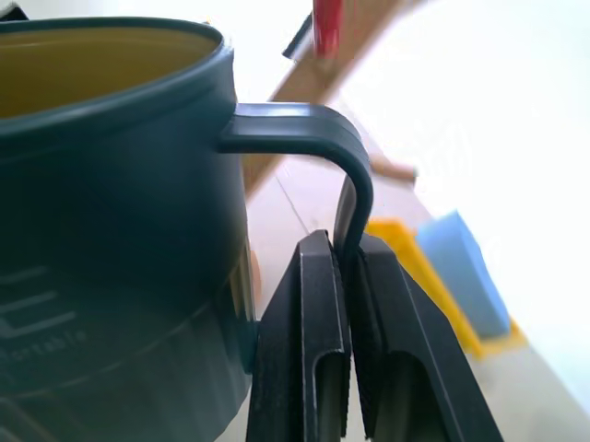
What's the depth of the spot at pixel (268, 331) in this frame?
2.6 inches
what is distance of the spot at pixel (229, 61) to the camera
2.6 inches
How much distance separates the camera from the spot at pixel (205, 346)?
3.4 inches
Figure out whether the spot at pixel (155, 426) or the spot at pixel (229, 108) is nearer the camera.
the spot at pixel (229, 108)
